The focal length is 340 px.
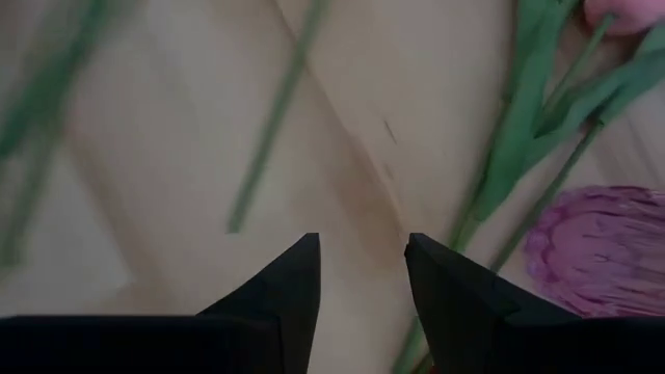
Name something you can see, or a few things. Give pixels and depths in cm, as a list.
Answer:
- purple vase (596, 244): 16.4 cm

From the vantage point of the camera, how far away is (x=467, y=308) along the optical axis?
0.068 m

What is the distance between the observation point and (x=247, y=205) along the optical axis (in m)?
0.173

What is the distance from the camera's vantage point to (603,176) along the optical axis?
172 mm

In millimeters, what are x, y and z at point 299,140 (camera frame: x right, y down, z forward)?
(-18, -24, 172)

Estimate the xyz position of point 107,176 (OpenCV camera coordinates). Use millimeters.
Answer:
(-117, -7, 172)

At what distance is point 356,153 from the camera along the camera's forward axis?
0.564 ft

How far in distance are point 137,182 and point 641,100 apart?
261 mm

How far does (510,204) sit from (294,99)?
0.403 ft

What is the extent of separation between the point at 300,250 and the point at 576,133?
16.2cm

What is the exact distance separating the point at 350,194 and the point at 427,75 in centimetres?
7.2

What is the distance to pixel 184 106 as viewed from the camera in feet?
0.561

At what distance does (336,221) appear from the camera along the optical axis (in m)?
0.173

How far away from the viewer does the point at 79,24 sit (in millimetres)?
169

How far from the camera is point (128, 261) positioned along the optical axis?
0.173 metres
